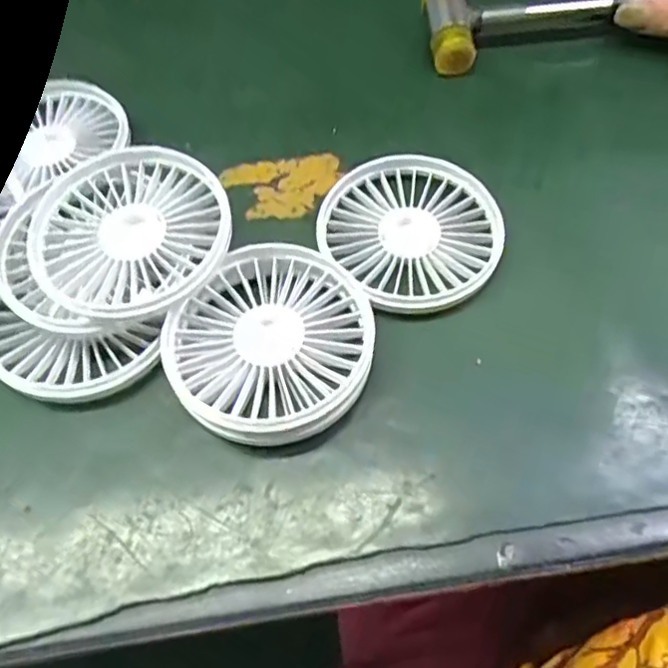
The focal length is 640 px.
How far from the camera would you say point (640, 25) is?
14.34 inches

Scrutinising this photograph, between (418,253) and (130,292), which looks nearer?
(130,292)

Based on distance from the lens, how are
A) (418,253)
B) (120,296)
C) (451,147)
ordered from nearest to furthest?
(120,296)
(418,253)
(451,147)

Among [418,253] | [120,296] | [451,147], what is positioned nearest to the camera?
[120,296]

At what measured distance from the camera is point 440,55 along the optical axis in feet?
1.199

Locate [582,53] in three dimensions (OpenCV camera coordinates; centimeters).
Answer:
(14.6, -16.4, 37.2)

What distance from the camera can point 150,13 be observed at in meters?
0.393

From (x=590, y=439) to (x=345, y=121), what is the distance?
24.4 cm

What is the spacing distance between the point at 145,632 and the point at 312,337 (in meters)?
0.131

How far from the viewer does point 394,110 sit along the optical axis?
1.177 feet

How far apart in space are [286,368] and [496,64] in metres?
0.236

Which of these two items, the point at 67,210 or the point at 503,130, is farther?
the point at 503,130

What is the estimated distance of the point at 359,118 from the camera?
0.358m

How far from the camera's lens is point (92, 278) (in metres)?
0.281

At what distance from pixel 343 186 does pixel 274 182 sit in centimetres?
4.0

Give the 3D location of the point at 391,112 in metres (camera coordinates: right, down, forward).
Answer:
(0.032, -0.125, 0.359)

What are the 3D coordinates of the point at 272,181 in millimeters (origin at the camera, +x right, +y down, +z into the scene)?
(-33, -81, 338)

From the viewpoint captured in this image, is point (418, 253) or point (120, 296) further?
point (418, 253)

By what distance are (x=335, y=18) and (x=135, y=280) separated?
204mm

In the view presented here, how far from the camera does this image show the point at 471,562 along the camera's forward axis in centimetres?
24.5

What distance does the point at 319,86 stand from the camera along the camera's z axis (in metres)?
0.364

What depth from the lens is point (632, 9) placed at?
1.187ft

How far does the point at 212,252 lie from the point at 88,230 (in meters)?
0.060
